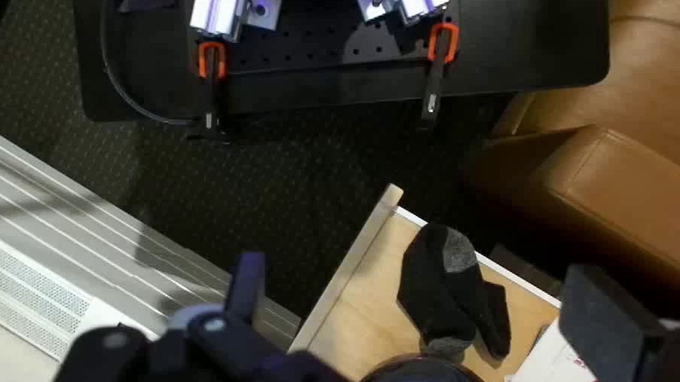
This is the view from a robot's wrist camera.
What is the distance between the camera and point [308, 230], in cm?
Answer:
142.7 cm
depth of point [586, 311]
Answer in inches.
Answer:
5.8 in
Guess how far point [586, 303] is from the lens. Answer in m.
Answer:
0.148 m
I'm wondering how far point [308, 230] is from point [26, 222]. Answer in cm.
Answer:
66.5 cm
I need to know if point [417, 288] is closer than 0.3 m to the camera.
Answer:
no
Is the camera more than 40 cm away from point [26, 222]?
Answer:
yes
